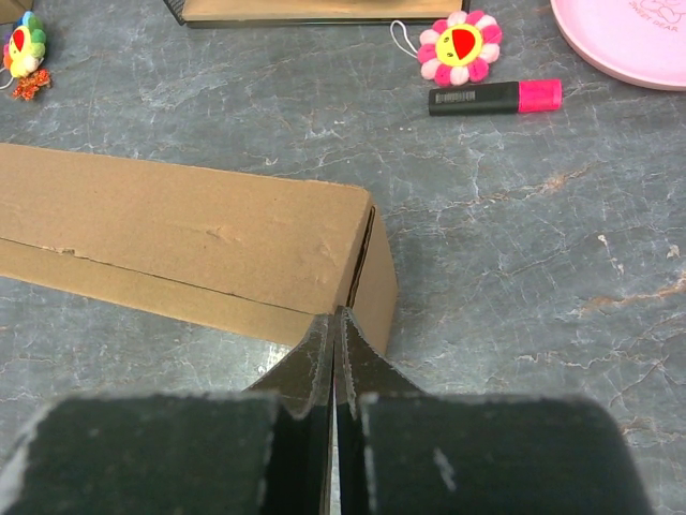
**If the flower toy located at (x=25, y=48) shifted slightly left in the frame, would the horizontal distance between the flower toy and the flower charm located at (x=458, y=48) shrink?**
no

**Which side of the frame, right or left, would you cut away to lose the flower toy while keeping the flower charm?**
left

